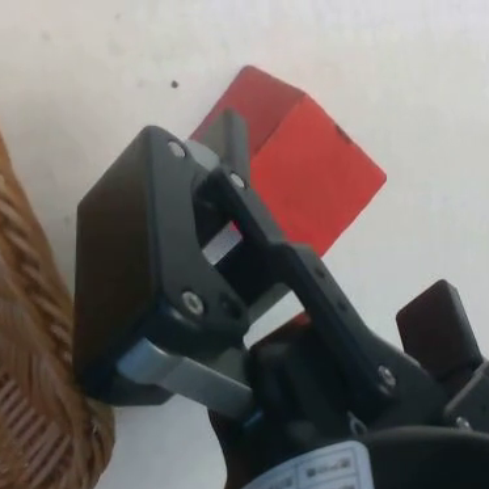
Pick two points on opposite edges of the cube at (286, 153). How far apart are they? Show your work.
Real size ≈ 6.7 cm
Edge pixels: (224, 91), (353, 220)
Size in the image = √((353 - 224)² + (220 - 91)²) = 182 px
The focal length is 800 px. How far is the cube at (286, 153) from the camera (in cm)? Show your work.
Depth = focal length × real size / size in the image = 800 × 6.7 / 182 = 29.5 cm
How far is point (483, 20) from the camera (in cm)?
32.5
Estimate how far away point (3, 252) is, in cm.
22.6
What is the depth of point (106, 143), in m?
0.291
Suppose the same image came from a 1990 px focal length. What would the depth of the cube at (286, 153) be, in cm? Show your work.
Depth = focal length × real size / size in the image = 1990 × 6.7 / 182 = 73.3 cm
